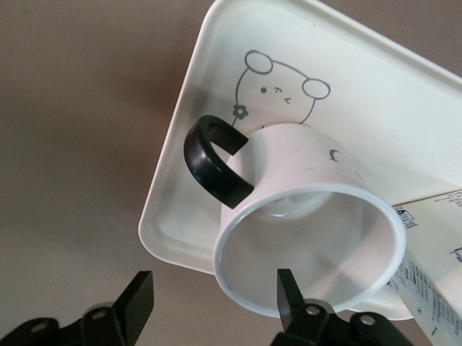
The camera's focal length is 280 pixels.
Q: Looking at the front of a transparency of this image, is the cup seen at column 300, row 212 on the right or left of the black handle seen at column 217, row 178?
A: right
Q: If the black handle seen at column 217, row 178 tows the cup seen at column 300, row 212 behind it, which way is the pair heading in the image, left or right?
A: left
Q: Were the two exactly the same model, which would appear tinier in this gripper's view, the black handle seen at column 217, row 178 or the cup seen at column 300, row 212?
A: the cup
